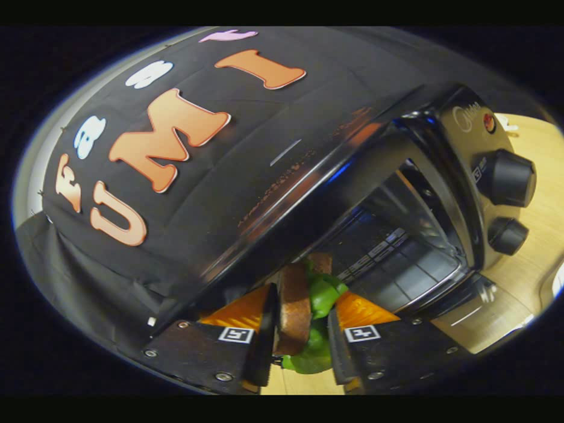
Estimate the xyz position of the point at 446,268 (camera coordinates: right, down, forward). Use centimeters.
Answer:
(13.5, 5.3, 11.5)

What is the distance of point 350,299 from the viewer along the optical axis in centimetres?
9.8

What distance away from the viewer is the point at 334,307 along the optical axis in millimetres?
95

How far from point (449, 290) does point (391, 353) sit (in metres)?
0.109

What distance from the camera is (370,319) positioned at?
0.242 feet

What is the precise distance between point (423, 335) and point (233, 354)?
76 mm

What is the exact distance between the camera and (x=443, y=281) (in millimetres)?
110

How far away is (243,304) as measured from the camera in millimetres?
92

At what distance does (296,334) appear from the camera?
3.27 inches

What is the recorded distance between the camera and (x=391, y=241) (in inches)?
7.54

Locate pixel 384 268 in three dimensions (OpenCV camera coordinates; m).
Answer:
(0.107, 0.069, 0.180)

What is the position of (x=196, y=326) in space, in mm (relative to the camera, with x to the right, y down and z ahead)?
(-40, 57, 67)

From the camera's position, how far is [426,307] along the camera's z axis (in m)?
0.110

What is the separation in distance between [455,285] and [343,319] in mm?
107

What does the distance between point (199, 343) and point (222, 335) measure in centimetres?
1.1

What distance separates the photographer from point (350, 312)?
0.276 feet
